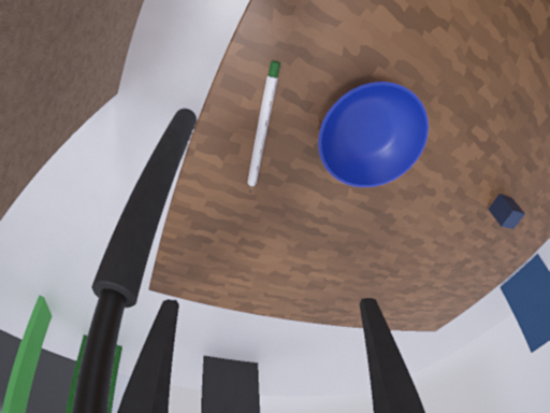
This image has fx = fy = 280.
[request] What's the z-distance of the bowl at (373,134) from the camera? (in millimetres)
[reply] 286mm.
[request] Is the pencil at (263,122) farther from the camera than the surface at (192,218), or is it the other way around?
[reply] The surface at (192,218).
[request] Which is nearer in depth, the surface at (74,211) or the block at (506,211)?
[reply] The block at (506,211).
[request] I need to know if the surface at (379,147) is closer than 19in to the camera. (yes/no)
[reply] Yes.
